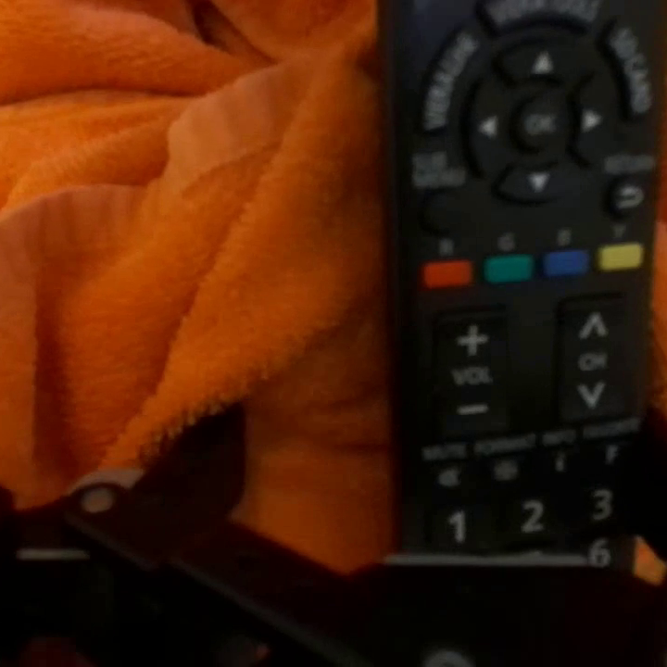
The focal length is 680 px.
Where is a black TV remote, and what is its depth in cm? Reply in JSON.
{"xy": [525, 77], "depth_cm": 11.2}
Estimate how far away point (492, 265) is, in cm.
11.9
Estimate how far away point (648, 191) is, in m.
0.120
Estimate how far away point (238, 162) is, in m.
0.130
